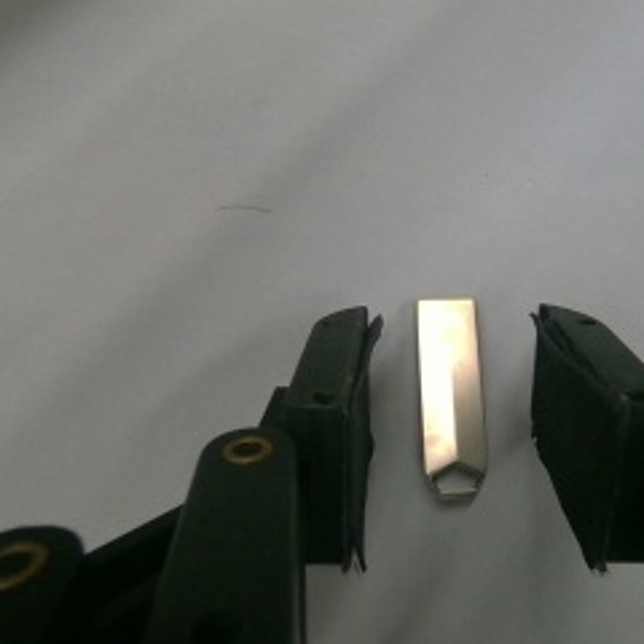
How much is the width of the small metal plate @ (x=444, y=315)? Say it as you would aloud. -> Eleven millimetres.
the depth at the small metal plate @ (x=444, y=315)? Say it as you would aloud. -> One hundred seventeen millimetres.
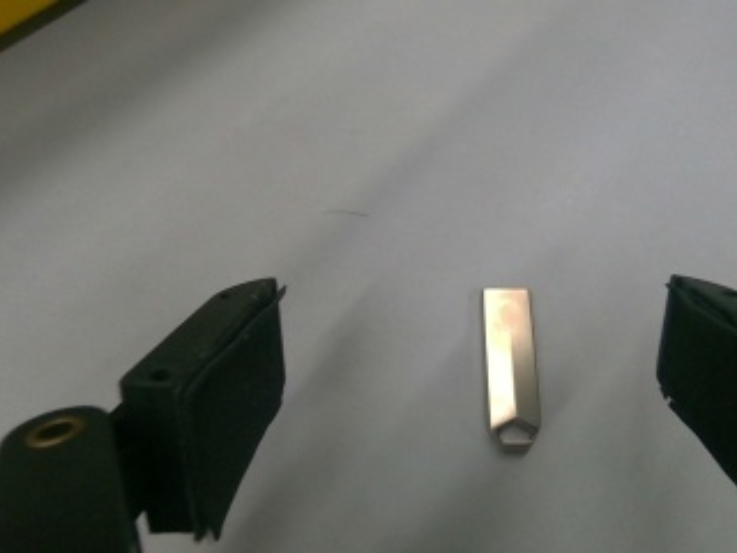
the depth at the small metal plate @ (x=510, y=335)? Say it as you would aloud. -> One hundred twenty-two millimetres.
